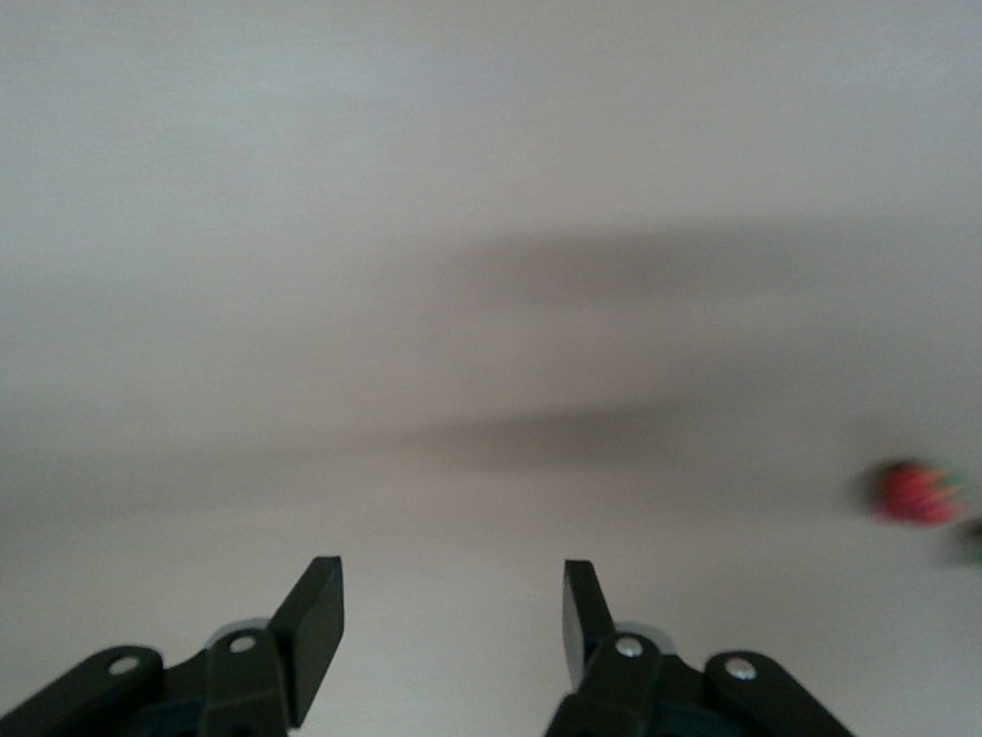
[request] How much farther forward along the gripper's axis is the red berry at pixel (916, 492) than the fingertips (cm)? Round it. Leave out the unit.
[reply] 14
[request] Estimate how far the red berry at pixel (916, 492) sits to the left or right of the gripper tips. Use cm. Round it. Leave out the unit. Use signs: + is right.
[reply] 23
